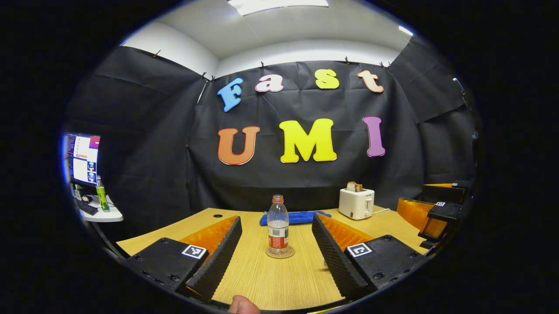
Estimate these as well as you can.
Weighing the white toaster at (357, 205) against the spot at (188, 93) for camera distance, the nearer is the white toaster at (357, 205).
The spot at (188, 93) lies at a distance from the round coaster at (280, 252) of about 129.6 centimetres.
Of the round coaster at (280, 252) and the blue towel at (297, 217), the one nearer the lens is the round coaster.
Taking depth into account, the blue towel at (297, 217) and the white toaster at (357, 205) are 27.6 centimetres apart.
